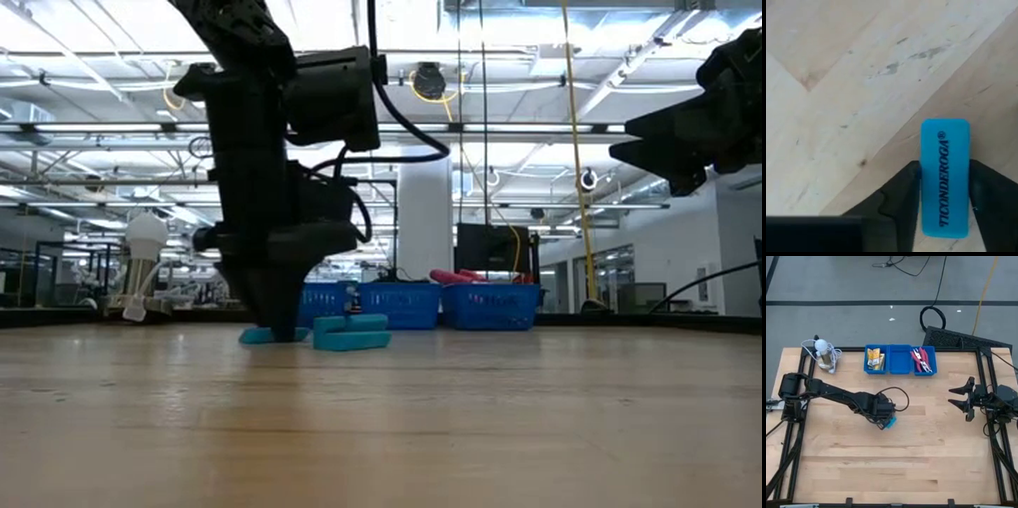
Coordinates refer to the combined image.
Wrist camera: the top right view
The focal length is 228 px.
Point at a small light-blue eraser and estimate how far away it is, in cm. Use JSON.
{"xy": [945, 176], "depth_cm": 10.2}
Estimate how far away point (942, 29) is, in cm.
10.6
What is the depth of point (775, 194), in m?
0.129
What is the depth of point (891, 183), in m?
0.079
